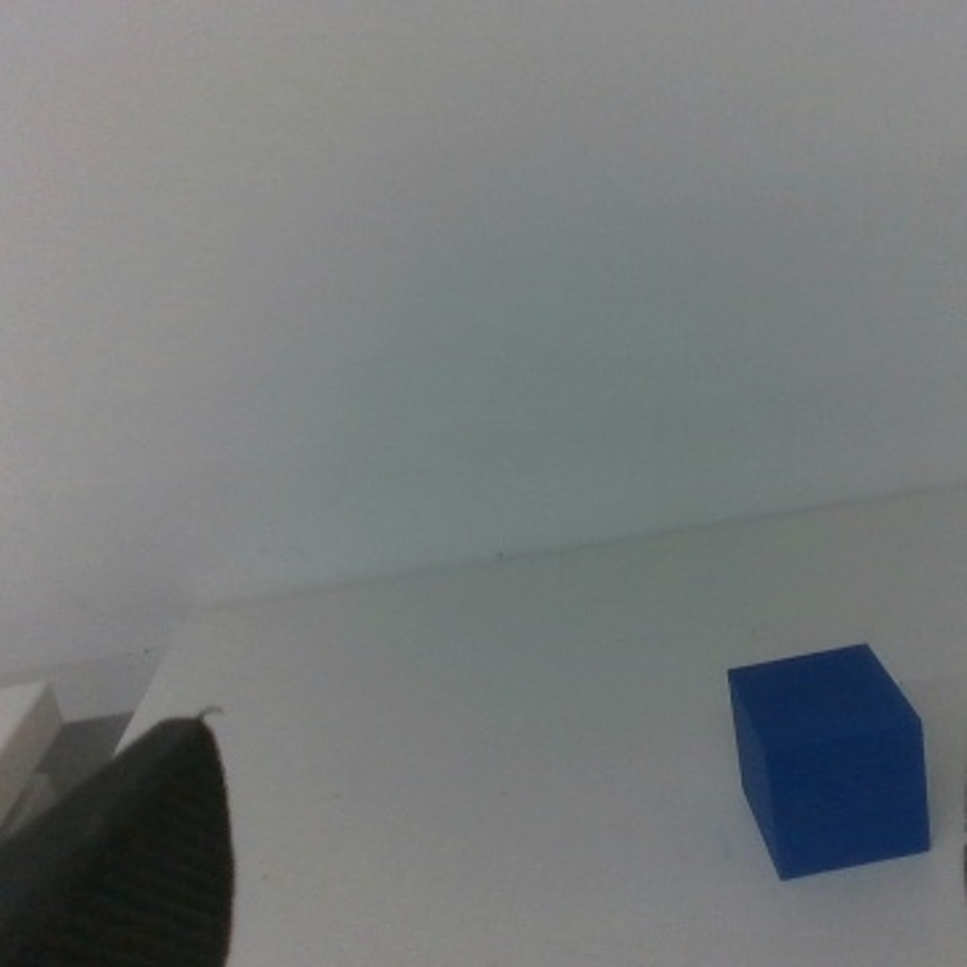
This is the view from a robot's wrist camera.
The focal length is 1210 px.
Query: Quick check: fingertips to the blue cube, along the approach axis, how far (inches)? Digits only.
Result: 9.1
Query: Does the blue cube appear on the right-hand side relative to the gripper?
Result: Yes.
